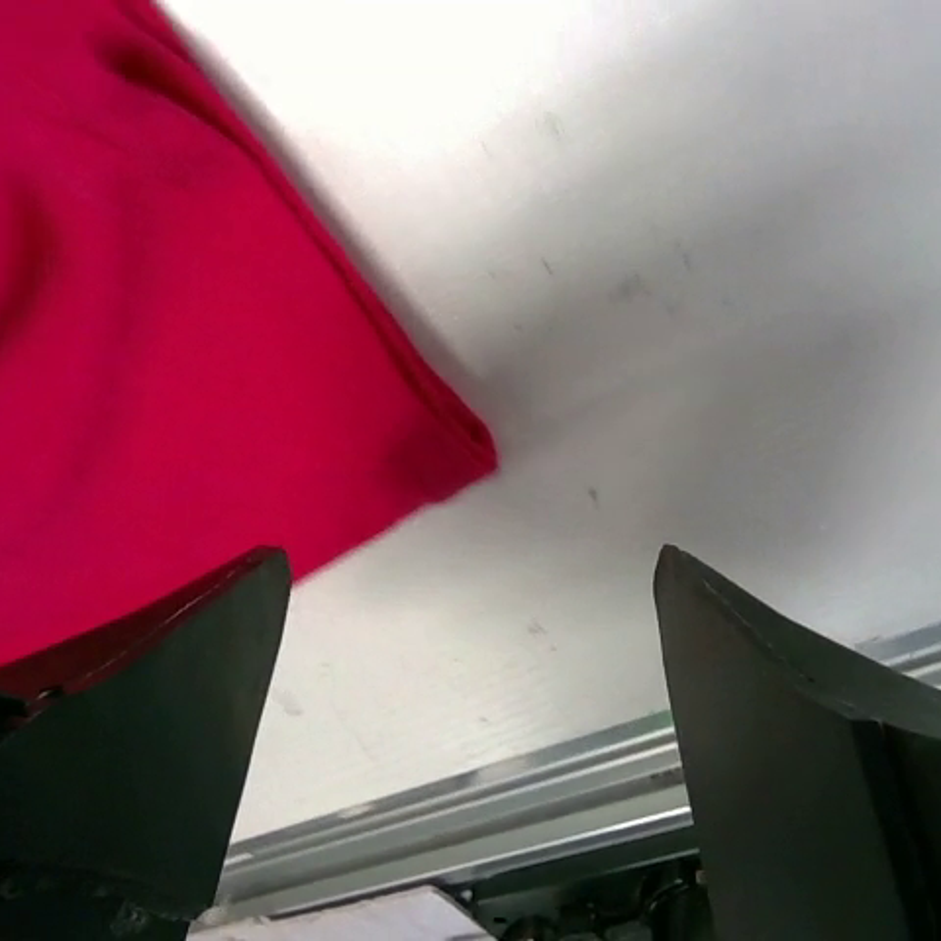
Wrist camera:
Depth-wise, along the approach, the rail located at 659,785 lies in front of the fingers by 0.2 in.
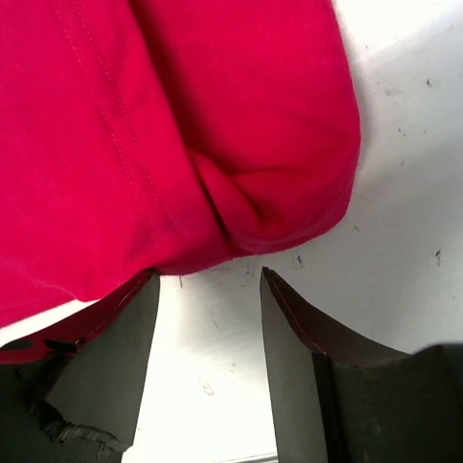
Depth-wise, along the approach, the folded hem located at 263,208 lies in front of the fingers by 0.4 in.
